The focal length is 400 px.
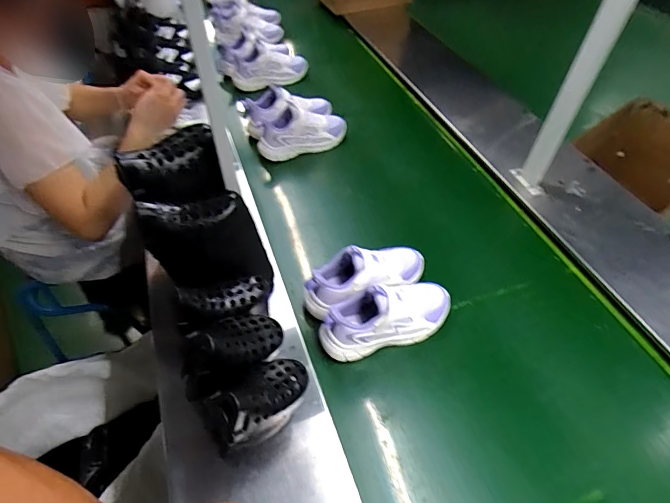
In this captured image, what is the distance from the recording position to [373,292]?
0.635 m

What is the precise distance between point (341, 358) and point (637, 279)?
597 mm

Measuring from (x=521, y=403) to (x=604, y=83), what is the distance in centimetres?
218.3

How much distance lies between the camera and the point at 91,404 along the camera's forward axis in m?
1.042

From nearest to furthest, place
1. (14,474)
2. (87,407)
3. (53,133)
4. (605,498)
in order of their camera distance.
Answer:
(14,474) → (605,498) → (53,133) → (87,407)

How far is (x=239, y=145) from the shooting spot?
4.199ft

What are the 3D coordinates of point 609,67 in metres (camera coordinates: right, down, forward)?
(1.396, -0.939, 2.092)

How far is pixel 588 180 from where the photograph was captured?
0.950m

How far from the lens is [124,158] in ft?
1.808

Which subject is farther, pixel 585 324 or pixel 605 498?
pixel 585 324

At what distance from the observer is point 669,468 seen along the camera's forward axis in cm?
57.8

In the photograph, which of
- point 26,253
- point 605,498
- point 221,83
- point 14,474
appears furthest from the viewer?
point 221,83

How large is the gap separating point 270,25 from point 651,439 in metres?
1.589

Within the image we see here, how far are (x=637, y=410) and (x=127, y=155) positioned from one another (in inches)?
33.29

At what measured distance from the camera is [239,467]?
558mm

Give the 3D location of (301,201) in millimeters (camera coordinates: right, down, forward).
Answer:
(-81, -121, 979)

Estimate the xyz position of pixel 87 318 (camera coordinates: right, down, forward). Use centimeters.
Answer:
(-91.1, 24.5, 147.2)

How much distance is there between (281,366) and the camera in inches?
20.22

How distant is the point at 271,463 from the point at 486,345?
0.408 m

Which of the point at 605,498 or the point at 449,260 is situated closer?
the point at 605,498

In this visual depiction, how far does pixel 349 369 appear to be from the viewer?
2.250 feet

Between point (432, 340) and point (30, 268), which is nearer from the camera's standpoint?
point (432, 340)

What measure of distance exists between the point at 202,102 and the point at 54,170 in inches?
21.59
